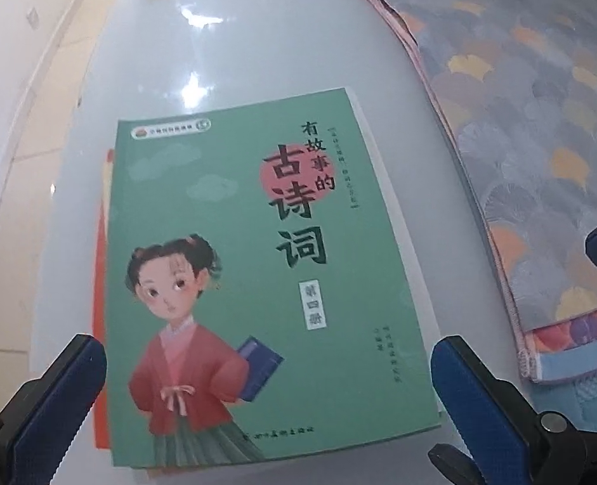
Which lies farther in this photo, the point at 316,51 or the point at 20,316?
the point at 20,316

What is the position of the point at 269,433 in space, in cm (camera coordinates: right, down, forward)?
(-1.2, 8.9, 16.7)

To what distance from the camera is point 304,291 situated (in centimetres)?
19.6

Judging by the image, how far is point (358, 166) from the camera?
0.226m

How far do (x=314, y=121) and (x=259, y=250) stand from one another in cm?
9.4

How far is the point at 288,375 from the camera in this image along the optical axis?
0.586ft

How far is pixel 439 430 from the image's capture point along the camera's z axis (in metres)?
0.218

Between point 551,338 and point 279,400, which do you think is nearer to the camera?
point 279,400

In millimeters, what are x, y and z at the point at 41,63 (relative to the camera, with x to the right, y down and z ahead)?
(-1181, -828, 1387)

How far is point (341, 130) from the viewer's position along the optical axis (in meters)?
0.238

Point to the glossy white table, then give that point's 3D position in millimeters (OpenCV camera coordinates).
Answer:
[167, 37], at (-147, -235, 387)

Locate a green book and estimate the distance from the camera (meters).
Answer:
(269, 272), 0.201 meters

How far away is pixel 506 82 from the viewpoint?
0.337m

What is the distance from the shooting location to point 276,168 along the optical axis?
228mm

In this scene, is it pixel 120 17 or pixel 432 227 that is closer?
pixel 432 227

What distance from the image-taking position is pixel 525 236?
0.263m

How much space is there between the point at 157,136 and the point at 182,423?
17.7 cm

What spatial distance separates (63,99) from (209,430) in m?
1.647

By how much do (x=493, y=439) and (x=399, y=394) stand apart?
102 mm
